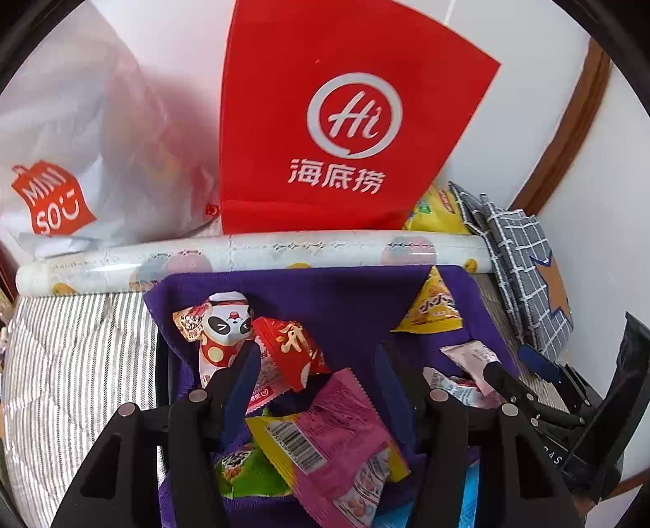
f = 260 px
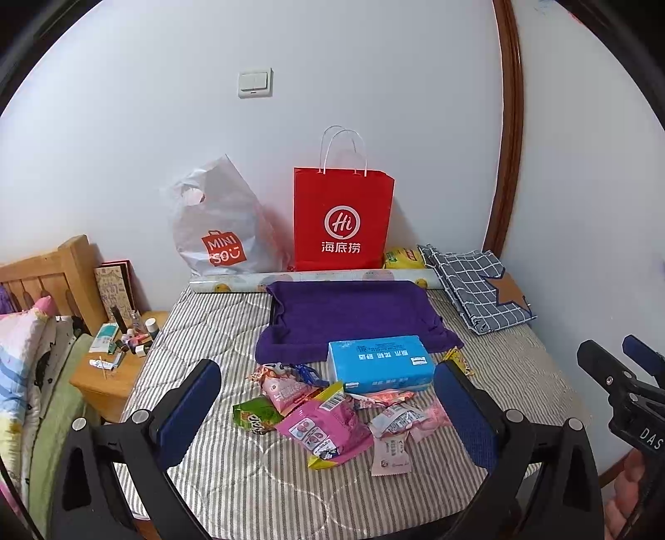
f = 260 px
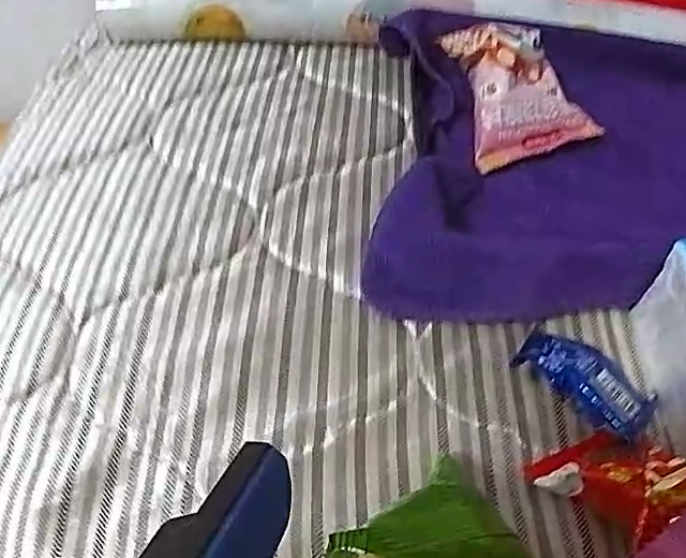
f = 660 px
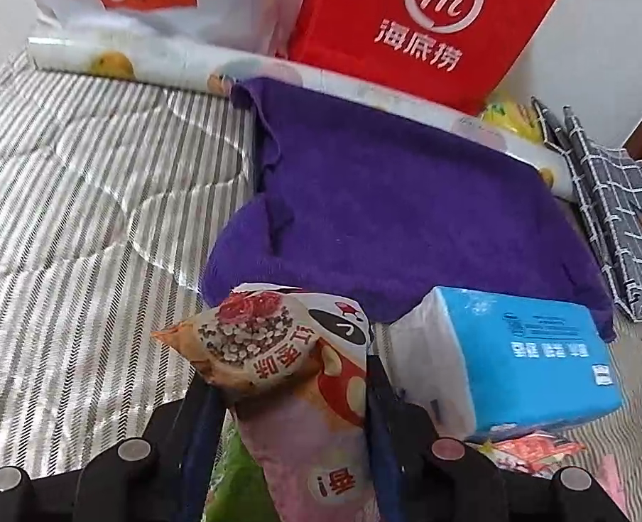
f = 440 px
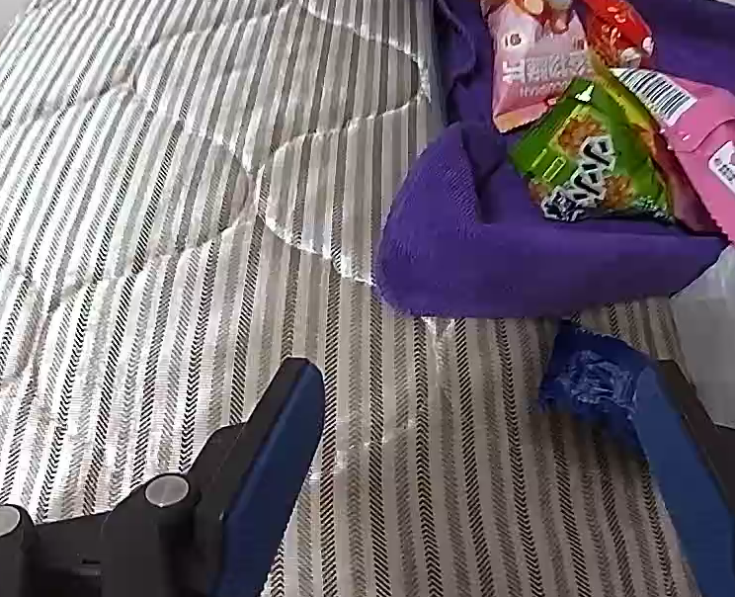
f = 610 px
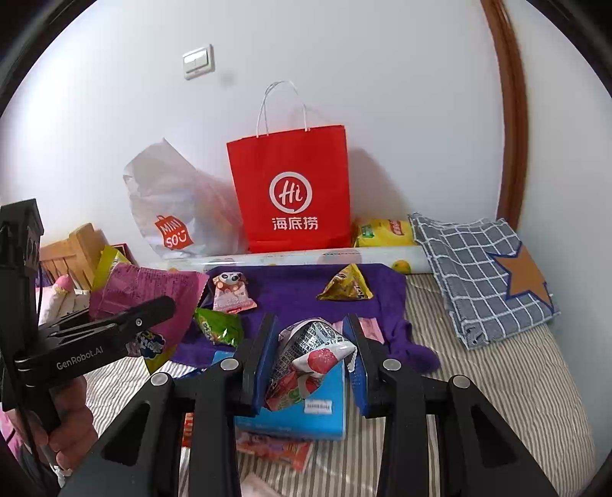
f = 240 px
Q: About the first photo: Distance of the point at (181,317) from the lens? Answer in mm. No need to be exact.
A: 157
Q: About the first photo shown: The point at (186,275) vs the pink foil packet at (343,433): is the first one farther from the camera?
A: yes
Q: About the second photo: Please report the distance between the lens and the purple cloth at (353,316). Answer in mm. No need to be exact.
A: 532
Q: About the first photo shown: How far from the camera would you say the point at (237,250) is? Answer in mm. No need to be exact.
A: 208
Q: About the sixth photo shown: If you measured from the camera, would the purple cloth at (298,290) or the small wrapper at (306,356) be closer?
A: small wrapper
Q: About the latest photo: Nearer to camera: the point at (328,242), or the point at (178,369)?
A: point at (178,369)
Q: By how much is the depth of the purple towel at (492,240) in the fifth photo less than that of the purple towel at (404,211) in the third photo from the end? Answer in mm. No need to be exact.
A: 160
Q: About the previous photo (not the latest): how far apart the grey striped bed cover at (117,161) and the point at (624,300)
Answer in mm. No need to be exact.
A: 222
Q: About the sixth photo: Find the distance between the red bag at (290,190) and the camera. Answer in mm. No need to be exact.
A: 432
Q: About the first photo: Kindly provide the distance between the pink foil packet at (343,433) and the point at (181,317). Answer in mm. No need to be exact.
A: 132
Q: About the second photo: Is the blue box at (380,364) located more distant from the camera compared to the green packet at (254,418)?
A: yes
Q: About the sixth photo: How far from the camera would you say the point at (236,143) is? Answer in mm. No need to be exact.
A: 388
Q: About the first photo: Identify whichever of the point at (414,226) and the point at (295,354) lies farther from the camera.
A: point at (414,226)
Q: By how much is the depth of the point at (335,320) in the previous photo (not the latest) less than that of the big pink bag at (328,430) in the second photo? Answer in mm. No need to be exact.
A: 44
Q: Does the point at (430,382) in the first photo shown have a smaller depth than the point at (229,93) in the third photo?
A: yes
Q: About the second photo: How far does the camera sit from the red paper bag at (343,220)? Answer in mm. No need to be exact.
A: 584
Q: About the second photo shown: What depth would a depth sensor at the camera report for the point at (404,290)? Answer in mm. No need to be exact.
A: 595
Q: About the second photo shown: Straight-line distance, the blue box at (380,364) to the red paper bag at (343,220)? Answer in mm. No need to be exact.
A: 356
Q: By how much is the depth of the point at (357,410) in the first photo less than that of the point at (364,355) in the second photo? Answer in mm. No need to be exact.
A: 222
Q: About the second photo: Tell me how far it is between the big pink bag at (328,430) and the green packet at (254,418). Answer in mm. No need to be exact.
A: 94
